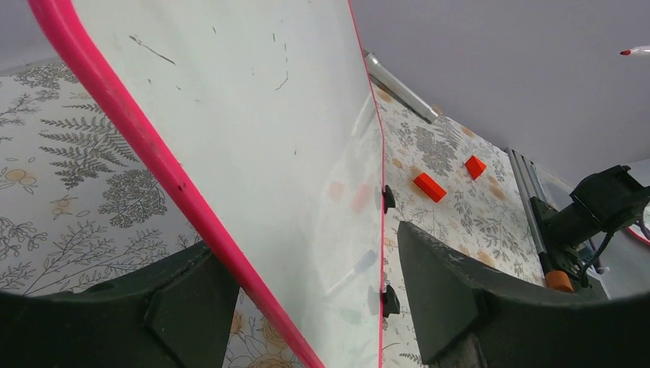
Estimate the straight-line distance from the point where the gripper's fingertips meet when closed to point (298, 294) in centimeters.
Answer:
3.0

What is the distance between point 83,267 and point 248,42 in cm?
21.6

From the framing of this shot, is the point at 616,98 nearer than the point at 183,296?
No

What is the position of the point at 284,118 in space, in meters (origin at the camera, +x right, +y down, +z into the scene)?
(-0.020, -0.033, 0.156)

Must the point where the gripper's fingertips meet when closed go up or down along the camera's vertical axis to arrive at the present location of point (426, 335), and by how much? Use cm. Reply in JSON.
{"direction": "down", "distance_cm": 3.0}

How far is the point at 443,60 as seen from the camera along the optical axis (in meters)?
0.79

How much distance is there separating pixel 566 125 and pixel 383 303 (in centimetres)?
76.3

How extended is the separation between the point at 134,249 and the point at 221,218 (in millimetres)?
212

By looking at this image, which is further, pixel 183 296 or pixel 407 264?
pixel 407 264

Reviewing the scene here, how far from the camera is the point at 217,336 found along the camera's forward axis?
10.9 cm

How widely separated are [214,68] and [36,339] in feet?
0.28

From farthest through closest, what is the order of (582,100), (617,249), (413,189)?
1. (582,100)
2. (617,249)
3. (413,189)

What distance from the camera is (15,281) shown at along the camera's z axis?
0.22 meters

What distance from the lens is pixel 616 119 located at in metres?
0.76

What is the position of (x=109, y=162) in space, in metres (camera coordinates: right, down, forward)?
(-0.205, -0.024, 0.309)

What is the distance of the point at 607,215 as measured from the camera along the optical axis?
1.673ft

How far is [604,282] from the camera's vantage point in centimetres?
57.6

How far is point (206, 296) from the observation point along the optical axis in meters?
0.10

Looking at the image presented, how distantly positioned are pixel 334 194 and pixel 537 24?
29.40 inches

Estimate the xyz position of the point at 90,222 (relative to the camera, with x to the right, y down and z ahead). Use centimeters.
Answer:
(-19.1, 2.8, 26.3)

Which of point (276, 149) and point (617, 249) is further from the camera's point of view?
point (617, 249)

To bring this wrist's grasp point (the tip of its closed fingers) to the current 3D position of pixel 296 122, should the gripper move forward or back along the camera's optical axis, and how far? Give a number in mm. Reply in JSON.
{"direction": "forward", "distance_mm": 21}

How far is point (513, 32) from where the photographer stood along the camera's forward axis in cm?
71.7

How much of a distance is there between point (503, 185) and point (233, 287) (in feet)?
2.23

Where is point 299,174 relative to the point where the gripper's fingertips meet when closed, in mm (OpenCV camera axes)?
(-11, -25, 12)

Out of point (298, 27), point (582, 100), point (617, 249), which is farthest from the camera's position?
point (582, 100)

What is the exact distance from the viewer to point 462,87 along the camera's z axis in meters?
0.81
